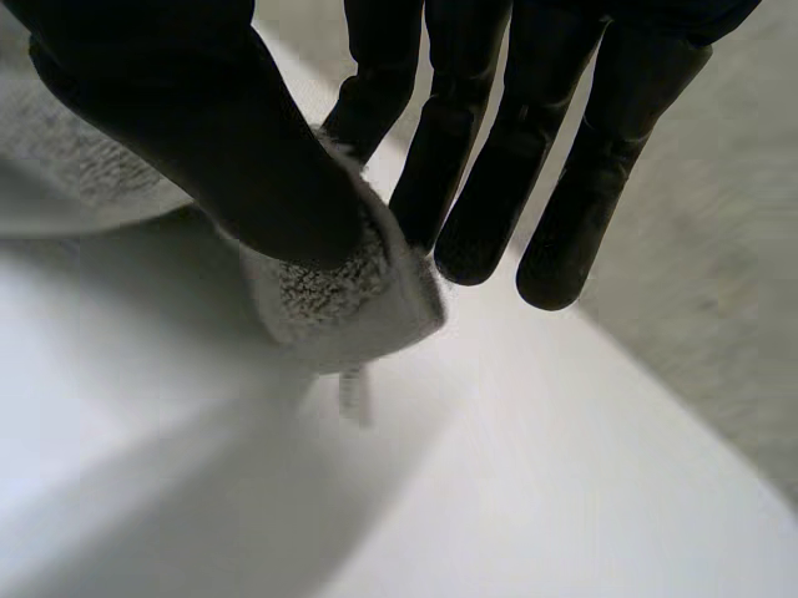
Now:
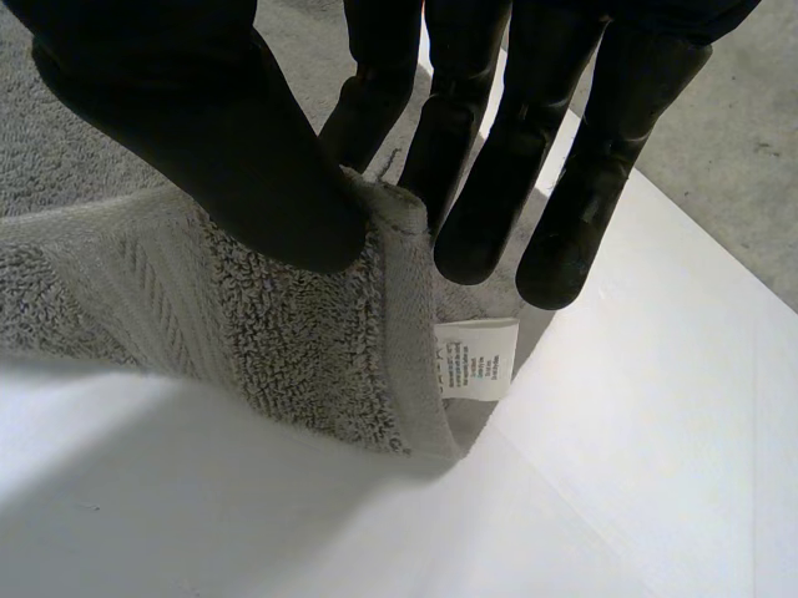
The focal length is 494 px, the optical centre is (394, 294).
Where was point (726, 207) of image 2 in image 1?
[679, 361]
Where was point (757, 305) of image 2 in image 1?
[722, 472]
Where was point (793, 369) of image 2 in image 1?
[771, 556]
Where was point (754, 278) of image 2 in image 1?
[714, 434]
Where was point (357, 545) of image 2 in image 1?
out of view
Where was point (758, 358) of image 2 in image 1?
[735, 550]
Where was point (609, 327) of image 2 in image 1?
[575, 550]
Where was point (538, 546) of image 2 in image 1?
out of view
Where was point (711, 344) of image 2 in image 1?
[685, 544]
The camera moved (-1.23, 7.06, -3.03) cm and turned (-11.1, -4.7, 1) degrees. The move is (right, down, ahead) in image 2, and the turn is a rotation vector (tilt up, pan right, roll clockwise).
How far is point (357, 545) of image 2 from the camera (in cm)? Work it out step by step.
Same point in image 1: out of view, so can't triangulate
Depth by eye: about 16.6 cm
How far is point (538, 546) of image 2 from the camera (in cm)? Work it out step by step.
Same point in image 1: out of view, so can't triangulate
Depth by eye: about 20.0 cm
